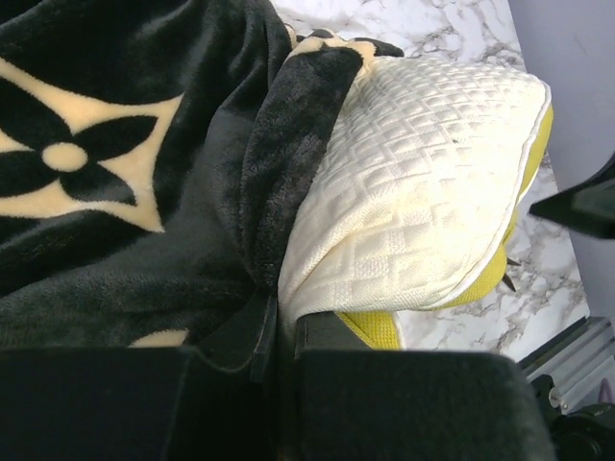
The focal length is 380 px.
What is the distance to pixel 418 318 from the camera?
47.8cm

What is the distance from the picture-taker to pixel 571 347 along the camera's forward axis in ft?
2.065

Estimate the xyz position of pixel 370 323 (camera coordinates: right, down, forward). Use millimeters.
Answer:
(18, 27, 114)

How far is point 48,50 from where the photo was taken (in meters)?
0.237

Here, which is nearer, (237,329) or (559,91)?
(237,329)

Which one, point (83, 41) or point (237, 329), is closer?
point (237, 329)

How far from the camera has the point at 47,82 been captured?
0.788ft

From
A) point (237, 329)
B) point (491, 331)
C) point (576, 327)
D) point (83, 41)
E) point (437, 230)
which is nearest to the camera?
point (237, 329)

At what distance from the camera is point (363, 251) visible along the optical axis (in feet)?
0.358

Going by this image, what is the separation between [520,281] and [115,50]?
23.68 inches

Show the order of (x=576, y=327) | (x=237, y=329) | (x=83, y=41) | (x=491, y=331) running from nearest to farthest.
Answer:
(x=237, y=329) → (x=83, y=41) → (x=491, y=331) → (x=576, y=327)

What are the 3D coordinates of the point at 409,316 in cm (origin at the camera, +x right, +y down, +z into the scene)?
(12.4, 10.2, 47.1)

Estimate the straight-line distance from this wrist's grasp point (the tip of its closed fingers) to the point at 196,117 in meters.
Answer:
0.179

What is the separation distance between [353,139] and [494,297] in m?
0.501

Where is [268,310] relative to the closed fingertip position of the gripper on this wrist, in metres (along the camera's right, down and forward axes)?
(-0.005, 0.002, -0.046)

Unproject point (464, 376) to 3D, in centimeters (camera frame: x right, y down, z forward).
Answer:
(1.3, 1.2, 3.2)

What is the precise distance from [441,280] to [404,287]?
1.3cm

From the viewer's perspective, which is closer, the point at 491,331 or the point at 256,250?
the point at 256,250

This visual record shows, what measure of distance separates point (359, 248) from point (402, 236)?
0.042 ft

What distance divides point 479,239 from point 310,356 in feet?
0.318

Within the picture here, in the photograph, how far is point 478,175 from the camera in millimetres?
121

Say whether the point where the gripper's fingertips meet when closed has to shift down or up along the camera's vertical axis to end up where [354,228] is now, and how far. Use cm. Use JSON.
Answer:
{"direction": "up", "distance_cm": 2.1}

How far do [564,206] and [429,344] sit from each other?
0.737 feet

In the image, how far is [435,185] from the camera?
11.7 cm

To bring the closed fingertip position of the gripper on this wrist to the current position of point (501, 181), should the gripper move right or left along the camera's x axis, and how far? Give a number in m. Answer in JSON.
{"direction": "right", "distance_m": 0.069}

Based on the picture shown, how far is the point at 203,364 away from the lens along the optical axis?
4.0 centimetres

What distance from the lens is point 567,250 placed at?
0.659 m
